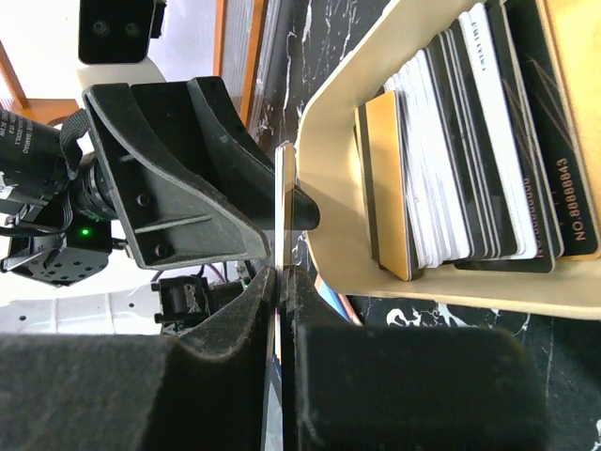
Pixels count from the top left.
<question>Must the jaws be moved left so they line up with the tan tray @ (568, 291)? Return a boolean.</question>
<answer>False</answer>
